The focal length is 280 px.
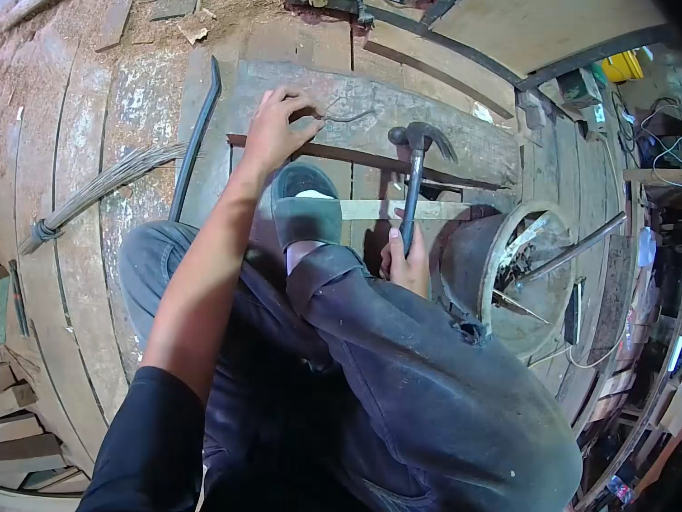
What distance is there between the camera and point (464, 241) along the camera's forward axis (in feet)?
1.592

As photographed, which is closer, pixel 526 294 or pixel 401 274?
pixel 401 274

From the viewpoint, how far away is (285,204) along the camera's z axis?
424 mm

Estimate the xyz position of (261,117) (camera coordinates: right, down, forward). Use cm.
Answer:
(-10.1, -18.3, 32.3)

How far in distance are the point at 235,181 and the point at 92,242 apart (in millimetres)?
388

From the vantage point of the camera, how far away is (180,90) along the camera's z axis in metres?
0.387

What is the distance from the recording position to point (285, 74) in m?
0.359

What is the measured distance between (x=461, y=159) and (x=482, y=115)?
0.715 ft

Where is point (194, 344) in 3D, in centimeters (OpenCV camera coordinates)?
(-12.9, 8.0, 21.4)

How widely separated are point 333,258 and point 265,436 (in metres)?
0.255

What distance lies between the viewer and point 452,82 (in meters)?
0.491

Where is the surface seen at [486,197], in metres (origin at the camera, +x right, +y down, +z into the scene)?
(0.336, -0.131, 0.568)

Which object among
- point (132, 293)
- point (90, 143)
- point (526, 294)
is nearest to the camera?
point (132, 293)

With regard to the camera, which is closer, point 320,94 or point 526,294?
point 320,94

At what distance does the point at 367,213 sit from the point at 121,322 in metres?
0.558

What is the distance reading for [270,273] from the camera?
1.605ft

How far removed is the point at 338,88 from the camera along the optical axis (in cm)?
38.5

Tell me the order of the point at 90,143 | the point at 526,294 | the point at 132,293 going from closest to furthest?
1. the point at 132,293
2. the point at 90,143
3. the point at 526,294

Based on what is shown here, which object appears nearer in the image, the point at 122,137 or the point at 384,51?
the point at 122,137

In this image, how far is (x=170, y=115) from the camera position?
15.52 inches

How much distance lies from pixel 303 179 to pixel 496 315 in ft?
1.587

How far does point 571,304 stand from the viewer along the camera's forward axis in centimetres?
68.1

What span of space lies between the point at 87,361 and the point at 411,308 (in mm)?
730
